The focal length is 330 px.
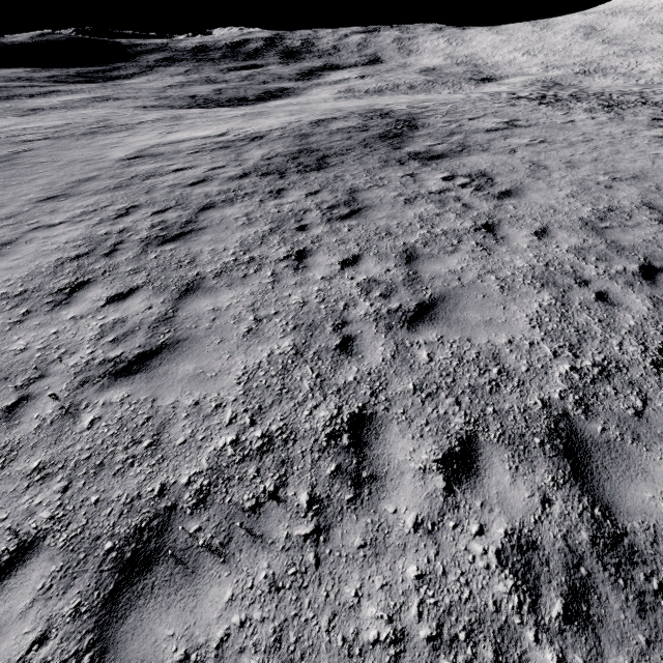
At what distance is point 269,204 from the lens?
888 centimetres

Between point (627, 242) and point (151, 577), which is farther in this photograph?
point (627, 242)

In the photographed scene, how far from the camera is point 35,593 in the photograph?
2.60 m

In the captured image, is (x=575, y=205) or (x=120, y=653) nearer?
(x=120, y=653)

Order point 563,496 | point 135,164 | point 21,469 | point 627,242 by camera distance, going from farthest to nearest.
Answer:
point 135,164 > point 627,242 > point 21,469 > point 563,496

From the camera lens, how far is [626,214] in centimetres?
743

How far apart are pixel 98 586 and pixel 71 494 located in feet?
3.16

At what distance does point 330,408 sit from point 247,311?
2313 millimetres

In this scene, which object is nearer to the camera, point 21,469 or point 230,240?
point 21,469

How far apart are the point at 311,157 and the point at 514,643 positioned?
1353 centimetres

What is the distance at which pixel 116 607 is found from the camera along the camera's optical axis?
8.25 ft

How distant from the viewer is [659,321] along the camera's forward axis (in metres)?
4.70

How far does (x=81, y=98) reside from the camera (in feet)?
252

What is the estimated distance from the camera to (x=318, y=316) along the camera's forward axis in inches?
200

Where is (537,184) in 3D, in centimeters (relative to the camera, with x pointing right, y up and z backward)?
(567, 405, -915)

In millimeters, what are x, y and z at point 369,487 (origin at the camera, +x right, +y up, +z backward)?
(355, -1465, -3115)

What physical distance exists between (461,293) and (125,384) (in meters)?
5.02

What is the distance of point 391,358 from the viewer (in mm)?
4344

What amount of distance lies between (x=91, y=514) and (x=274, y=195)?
8.50 m

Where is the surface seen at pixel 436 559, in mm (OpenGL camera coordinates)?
(845, -1836, -2664)

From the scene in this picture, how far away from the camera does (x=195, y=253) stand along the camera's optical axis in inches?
271

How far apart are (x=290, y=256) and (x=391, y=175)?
5.73 metres

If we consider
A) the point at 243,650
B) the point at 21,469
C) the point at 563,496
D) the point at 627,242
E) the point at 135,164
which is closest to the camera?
the point at 243,650
